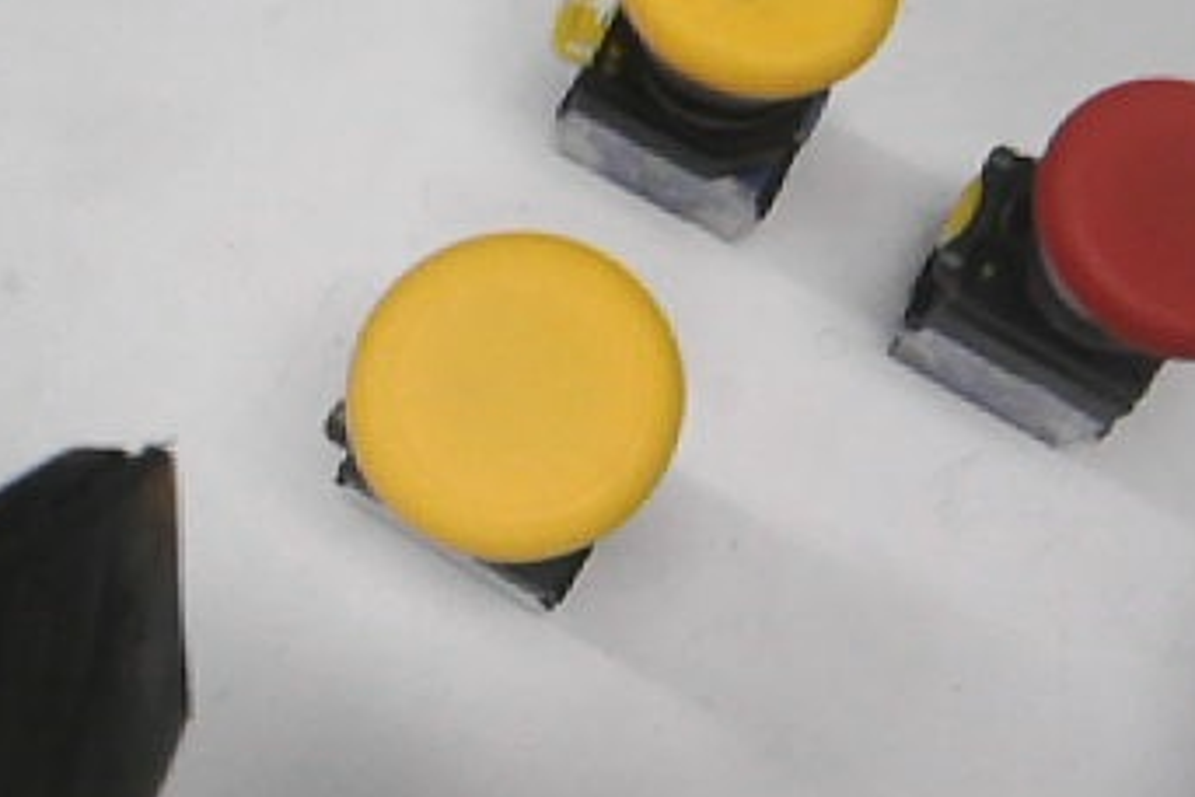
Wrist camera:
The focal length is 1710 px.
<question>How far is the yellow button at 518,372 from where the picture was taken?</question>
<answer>196 mm.</answer>
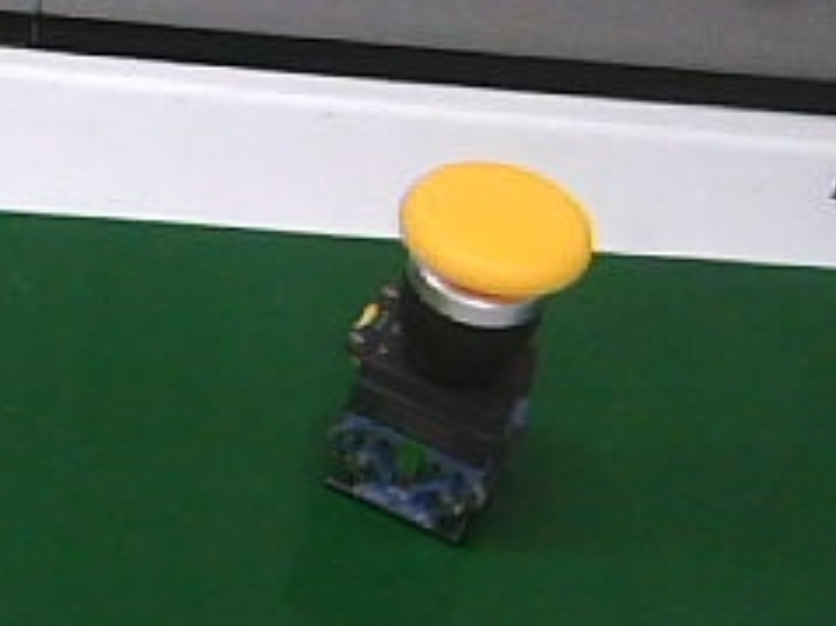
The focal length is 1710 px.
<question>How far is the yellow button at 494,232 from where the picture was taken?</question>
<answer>333 mm.</answer>
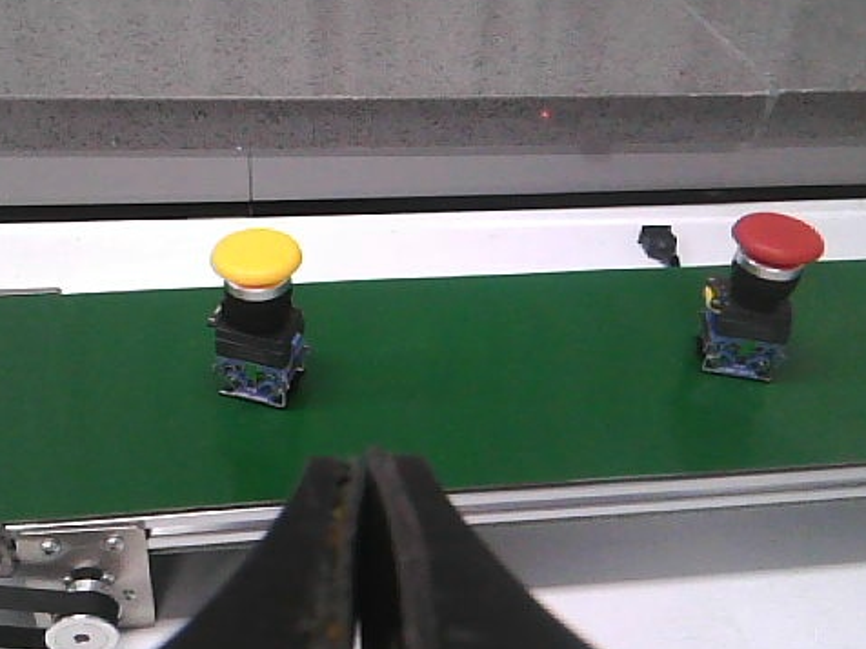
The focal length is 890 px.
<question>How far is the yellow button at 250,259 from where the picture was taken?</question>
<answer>368 mm.</answer>
